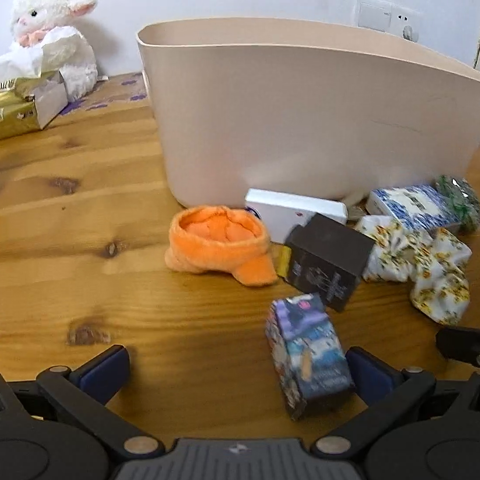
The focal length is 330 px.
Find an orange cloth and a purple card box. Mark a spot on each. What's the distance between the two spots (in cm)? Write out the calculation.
Orange cloth: pixel (222, 244), depth ~ 16.6 cm
Purple card box: pixel (308, 354), depth ~ 13.1 cm
Offset across the image ~ 6.0 cm
Depth offset = 16.6 - 13.1 = 3.5 cm
Total distance = sqrt(offset across the image**2 + depth offset**2) = sqrt(6.0**2 + 3.5**2) = 6.9 cm
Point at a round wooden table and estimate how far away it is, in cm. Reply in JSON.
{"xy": [31, 266], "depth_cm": 19.1}
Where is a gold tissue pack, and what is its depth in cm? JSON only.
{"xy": [14, 108], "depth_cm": 31.6}
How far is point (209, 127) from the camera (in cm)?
16.1
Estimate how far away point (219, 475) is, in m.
0.051
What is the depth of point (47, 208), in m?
0.233
